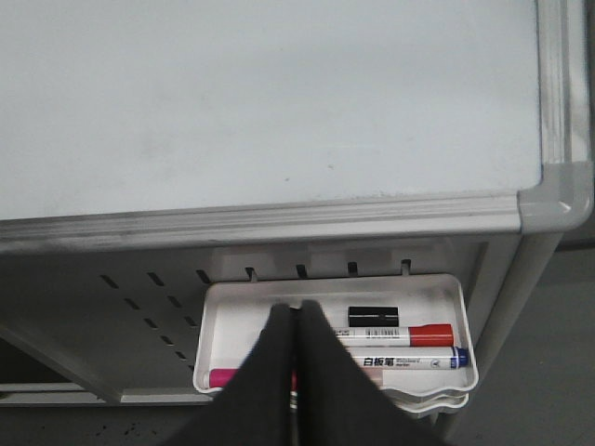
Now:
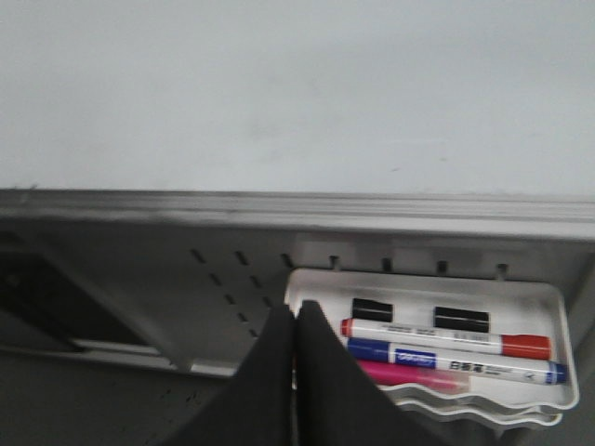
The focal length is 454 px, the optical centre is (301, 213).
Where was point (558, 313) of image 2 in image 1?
[459, 300]
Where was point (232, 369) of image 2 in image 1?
[166, 395]
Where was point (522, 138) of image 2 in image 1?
[393, 144]
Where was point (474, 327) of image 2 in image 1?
[385, 322]
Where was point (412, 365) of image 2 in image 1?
hidden
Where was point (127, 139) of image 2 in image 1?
[11, 167]
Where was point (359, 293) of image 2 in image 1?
[277, 301]
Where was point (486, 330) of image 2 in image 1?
[396, 324]
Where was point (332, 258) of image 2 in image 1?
[248, 270]
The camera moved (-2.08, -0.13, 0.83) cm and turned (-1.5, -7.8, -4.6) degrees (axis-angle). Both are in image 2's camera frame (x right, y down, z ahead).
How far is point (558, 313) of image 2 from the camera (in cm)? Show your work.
In image 1: (459, 300)
Lens distortion: small
Corrected for the turn = (459, 300) rotated by (1.5, 7.8, 4.6) degrees = (523, 308)
Disparity in x = 523 - 558 = -35 px
Pixels from centre = 523 - 301 = 222 px
Depth = (focal length × move right - pixels from centre × move ahead) / disparity = (454 × (-2.08) - 222 × 0.83) / (-35) = (-944.32 - 184.26) / (-35) = -1128.58 / (-35) = 32.2 cm
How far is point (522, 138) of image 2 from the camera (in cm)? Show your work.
In image 1: (393, 144)
Lens distortion: small
Corrected for the turn = (393, 144) rotated by (1.5, 7.8, 4.6) degrees = (466, 139)
Disparity in x = 466 - 522 = -56 px
Pixels from centre = 466 - 301 = 165 px
Depth = (focal length × move right - pixels from centre × move ahead) / disparity = (454 × (-2.08) - 165 × 0.83) / (-56) = (-944.32 - 136.95) / (-56) = -1081.27 / (-56) = 19.3 cm
